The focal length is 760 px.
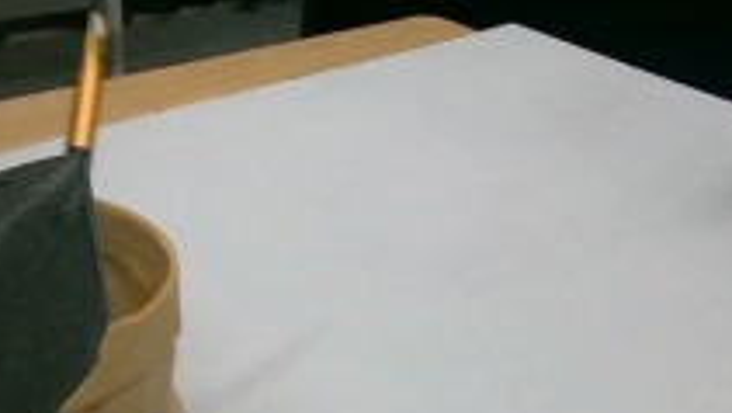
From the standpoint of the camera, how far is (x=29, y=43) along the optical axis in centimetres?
232.7

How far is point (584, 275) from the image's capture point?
0.36 metres

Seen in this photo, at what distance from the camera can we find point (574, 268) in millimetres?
367

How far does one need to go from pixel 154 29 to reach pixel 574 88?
2.16 m

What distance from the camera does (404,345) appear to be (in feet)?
0.99

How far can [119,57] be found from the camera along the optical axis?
76.33 inches

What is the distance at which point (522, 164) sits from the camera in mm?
466

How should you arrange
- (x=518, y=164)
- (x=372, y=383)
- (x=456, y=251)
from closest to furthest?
(x=372, y=383)
(x=456, y=251)
(x=518, y=164)

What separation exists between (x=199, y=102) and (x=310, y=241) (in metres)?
0.17

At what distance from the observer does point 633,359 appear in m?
0.31

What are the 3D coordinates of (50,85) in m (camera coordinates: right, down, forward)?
(-0.854, -0.329, 2.084)

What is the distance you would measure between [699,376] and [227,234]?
8.55 inches

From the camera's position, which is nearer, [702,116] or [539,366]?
[539,366]

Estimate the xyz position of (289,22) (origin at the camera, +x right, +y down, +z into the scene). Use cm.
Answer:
(-27.8, -67.6, 279.9)

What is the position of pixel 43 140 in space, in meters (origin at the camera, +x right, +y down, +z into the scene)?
(-0.187, -0.038, 0.446)

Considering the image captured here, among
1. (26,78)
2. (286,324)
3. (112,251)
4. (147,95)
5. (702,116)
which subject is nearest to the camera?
(112,251)

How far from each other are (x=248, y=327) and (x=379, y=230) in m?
0.10

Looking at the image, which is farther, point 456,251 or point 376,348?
point 456,251

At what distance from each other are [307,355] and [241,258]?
0.07m

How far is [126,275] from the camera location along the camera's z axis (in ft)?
0.75

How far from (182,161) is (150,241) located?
200 millimetres

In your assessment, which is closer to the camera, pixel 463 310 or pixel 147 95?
pixel 463 310

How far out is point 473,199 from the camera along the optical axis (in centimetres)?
41.8
